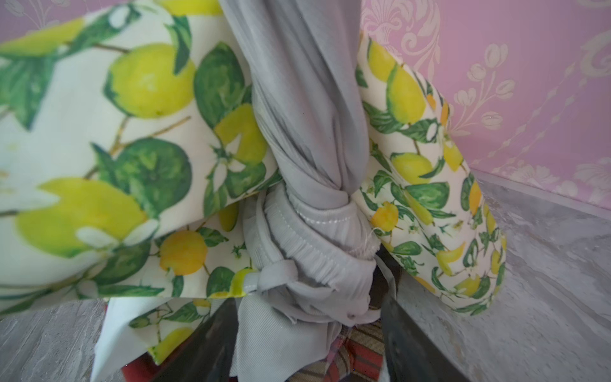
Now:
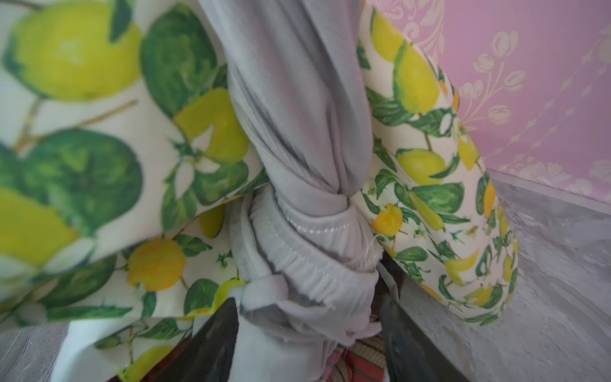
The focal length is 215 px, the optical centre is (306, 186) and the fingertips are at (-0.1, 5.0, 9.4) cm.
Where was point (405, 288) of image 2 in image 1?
[402, 282]
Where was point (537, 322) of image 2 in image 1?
[523, 313]
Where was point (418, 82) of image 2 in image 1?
[407, 98]
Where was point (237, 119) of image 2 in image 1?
[259, 128]
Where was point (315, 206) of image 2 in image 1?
[321, 200]
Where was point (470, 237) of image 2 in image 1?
[456, 230]
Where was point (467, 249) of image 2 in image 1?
[454, 241]
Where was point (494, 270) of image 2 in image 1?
[481, 262]
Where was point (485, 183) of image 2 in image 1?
[470, 183]
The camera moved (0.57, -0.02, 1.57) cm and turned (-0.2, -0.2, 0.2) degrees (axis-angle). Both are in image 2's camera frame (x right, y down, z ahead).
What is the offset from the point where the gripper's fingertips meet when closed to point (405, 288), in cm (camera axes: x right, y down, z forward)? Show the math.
Match in image 1: (402, 282)
Lens distortion: small
With the camera's turn undone = (402, 282) rotated by (0.2, 0.2, -0.2) degrees = (403, 281)
Shift in y = 281 - 288 = -7 px, too small to triangulate
Depth by eye ~ 21.9 cm
Right of the camera ~ 10.1 cm
Down from the camera ~ 9.8 cm
Offset = (right, down, depth) - fingertips = (10.1, 9.8, 21.9) - (-0.1, 5.0, 9.4) = (10.2, 4.8, 12.5) cm
Between the fingers? no
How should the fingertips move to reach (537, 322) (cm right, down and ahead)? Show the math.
Match in image 1: (523, 313)
Lens distortion: small
With the camera's turn undone = (523, 313) rotated by (0.2, 0.2, -0.2) degrees = (525, 312)
Shift in x = 525 - 537 = -12 px
Pixels from centre = 525 - 306 = 219 px
Depth = (focal length * move right - pixels from centre * move ahead) / shift = (215 * 0.57 - 219 * 1.57) / (-12) = (122.55 - 343.83) / (-12) = -221.28 / (-12) = 18.4 cm
Right of the camera ~ 19.8 cm
Down from the camera ~ 11.0 cm
Offset = (right, down, depth) - fingertips = (19.8, 11.0, 18.4) - (-0.1, 5.0, 9.4) = (19.9, 6.0, 9.0) cm
Between the fingers? no
